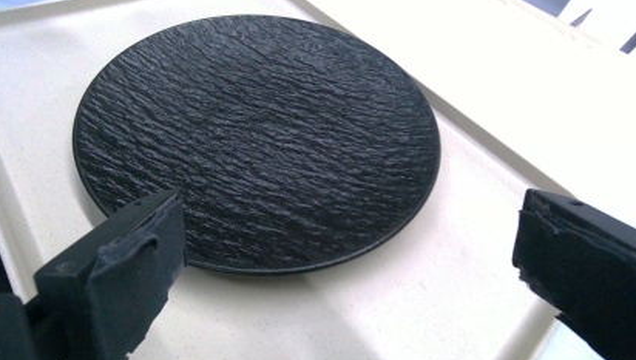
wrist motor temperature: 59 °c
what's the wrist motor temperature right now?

59 °c

Along the viewing direction, how far away is point x=215, y=56?

234 millimetres.

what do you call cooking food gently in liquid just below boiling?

simmering

How far would I have to move to get from the plate located at x=257, y=135 to point x=453, y=81 in a straight line?

185 millimetres.

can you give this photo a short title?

black textured plate on a white tray

Going by depth from the camera, is the tray located at x=426, y=303 the nearer one relative to the plate located at x=257, y=135? Reply YES or NO.

YES.

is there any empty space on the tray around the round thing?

yes, there is

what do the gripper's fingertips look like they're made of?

they look like they're made of a dark rubbery material.

